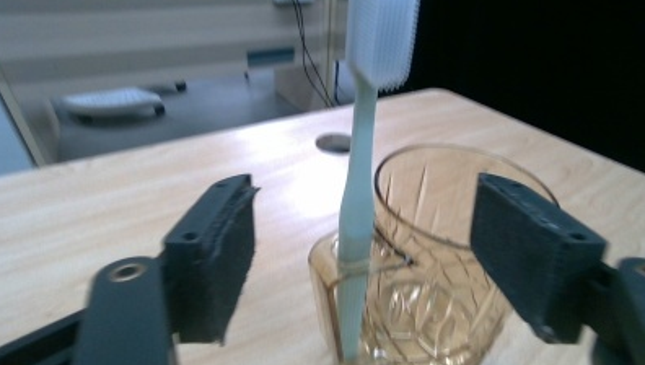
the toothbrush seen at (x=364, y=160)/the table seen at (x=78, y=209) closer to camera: The toothbrush
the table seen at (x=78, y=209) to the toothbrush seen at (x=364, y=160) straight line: 11 inches
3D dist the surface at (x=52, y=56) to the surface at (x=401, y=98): 45 inches
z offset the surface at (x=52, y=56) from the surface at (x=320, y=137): 27 inches
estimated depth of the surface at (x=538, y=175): 14 inches
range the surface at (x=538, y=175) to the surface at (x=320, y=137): 9 inches
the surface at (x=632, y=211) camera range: 12 inches
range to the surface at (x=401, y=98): 21 inches
